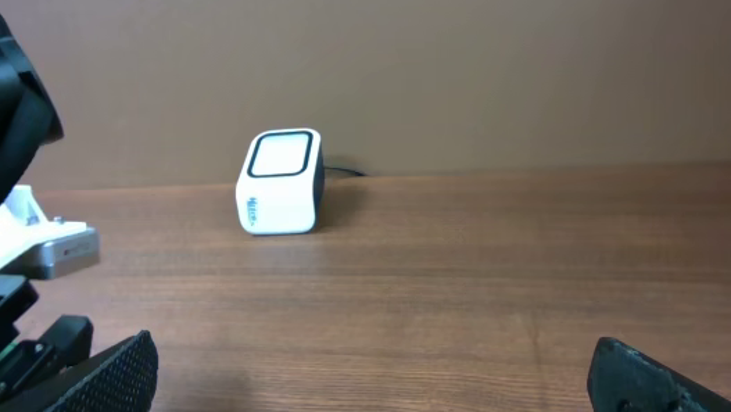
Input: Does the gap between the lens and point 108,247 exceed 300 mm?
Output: yes
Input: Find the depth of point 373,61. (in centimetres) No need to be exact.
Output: 57
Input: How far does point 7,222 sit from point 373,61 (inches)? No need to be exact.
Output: 17
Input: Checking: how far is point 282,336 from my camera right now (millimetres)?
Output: 375
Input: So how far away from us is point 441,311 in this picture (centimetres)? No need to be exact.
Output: 38
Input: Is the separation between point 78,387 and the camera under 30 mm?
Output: no
